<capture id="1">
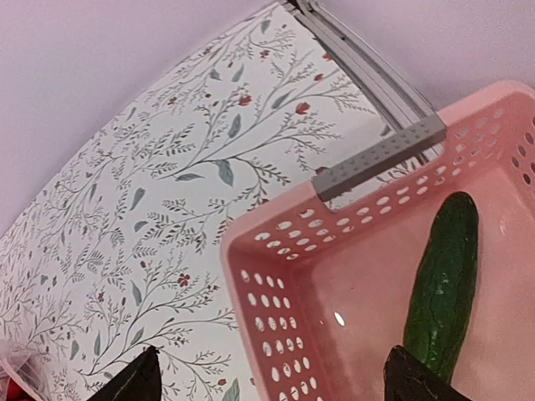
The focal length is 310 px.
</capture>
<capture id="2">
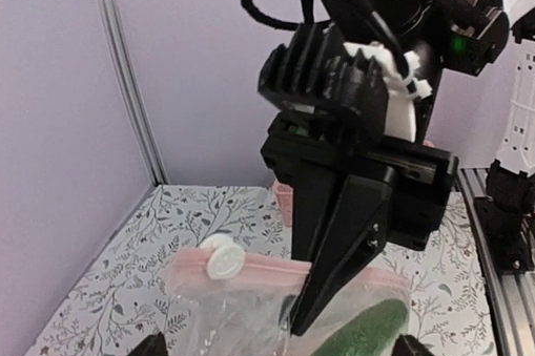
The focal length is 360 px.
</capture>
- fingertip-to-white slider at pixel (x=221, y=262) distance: 3.9 cm.
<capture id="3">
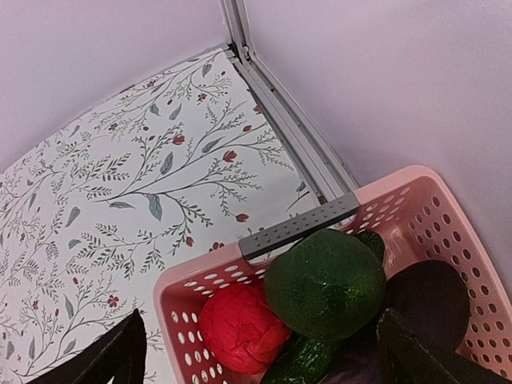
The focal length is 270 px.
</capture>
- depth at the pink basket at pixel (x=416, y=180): 16.6 cm.
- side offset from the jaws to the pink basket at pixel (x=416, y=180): 10.8 cm right.
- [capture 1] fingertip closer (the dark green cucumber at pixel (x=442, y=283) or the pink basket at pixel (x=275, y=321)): The pink basket.
